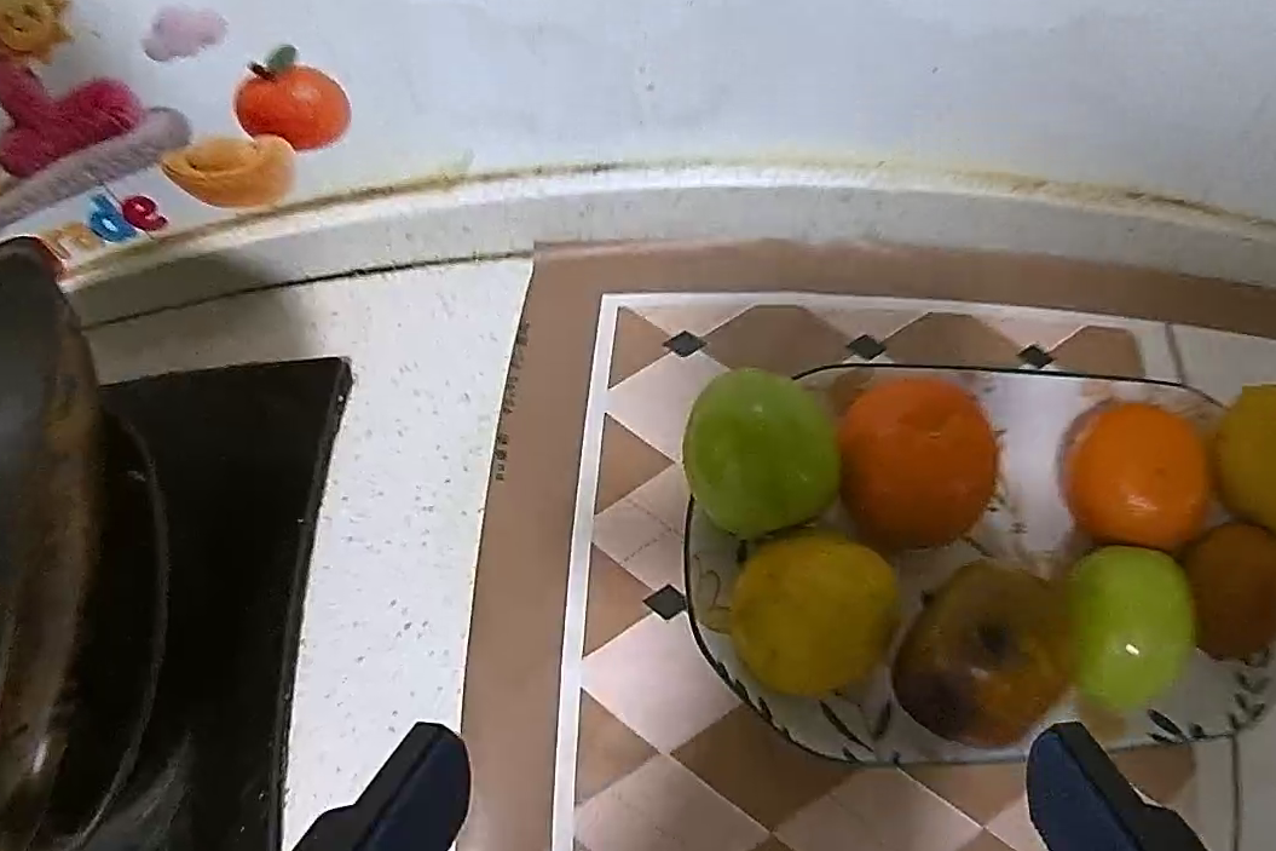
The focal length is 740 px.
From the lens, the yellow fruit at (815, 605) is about 23.2 centimetres away.
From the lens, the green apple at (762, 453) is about 24.0 centimetres away.
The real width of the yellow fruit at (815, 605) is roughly 5.5 centimetres.
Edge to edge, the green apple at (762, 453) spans 5.3 centimetres.
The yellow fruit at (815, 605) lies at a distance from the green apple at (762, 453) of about 5.2 centimetres.
